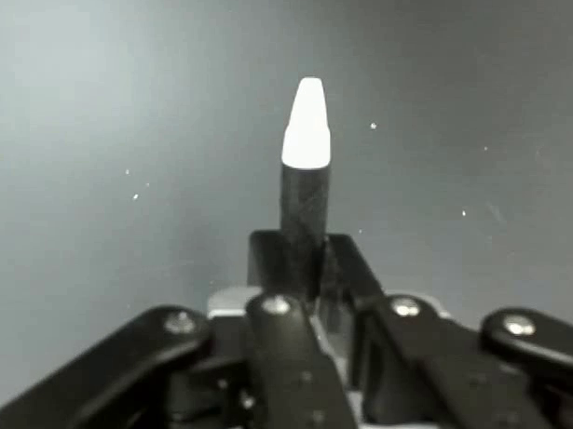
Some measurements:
Question: Is the pen at <306, 133> farther from the camera than the spot at pixel <102, 56>, or is it the other way around?
[A] the pen at <306, 133>
[B] the spot at pixel <102, 56>
Answer: B

Question: Estimate the camera's range to the spot at pixel <153, 272>.
[A] 48.7 cm
[B] 32.2 cm
[C] 73.6 cm
Answer: B

Question: How far from the camera would you say the spot at pixel <150, 289> is?
[A] 17.1 cm
[B] 32.1 cm
Answer: B

Question: How long would a straight line from the spot at pixel <153, 272> to the pen at <306, 133> be?
[A] 18.0 cm
[B] 3.7 cm
[C] 8.2 cm
Answer: A

Question: What's the range from the camera to the spot at pixel <310, 422>?
[A] 5.1 cm
[B] 9.1 cm
Answer: B

Question: depth from camera for the spot at pixel <225, 236>
[A] 32.8 cm
[B] 3.6 cm
[C] 15.7 cm
[D] 7.6 cm
Answer: A

